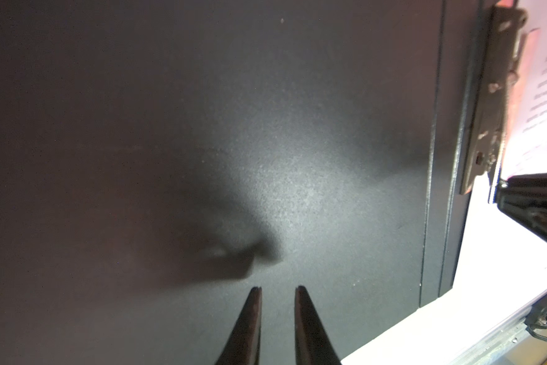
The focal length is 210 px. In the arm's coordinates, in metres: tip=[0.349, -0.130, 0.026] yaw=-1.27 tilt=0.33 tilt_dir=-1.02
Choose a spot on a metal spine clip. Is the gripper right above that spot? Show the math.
Metal spine clip: at (491, 96)
Spot straight below the gripper: (264, 281)
Error right in the picture ≈ 0.131 m
Error up in the picture ≈ 0.081 m
Picture right, in the arm's axes = (cos(yaw), sin(yaw)) = (cos(-1.27), sin(-1.27)) = (0.296, -0.955)
Picture up, in the arm's axes = (-sin(yaw), cos(yaw)) = (0.955, 0.296)
Move = error right × picture right + error up × picture up = 0.131 × (0.296, -0.955) + 0.081 × (0.955, 0.296) = (0.116, -0.101) m
Goal = tip + move = (0.349, -0.130) + (0.116, -0.101) = (0.465, -0.231) m
Distance to move = √(0.116² + (-0.101)²) = 0.154 m
Lined up (within 0.02 m)? 0.154 ≥ 0.02, so no
